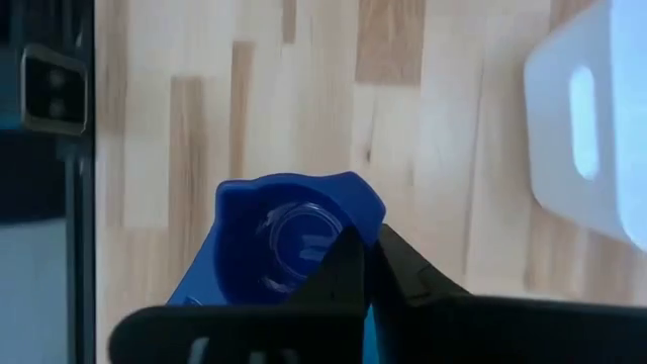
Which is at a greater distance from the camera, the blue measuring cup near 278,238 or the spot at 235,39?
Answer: the spot at 235,39
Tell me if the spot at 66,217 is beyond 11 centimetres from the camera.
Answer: yes
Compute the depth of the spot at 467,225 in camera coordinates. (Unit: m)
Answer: 0.235 metres
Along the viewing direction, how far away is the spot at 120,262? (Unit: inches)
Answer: 9.3 inches
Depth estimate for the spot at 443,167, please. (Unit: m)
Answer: 0.233 metres
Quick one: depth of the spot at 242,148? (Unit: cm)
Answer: 23.2 centimetres
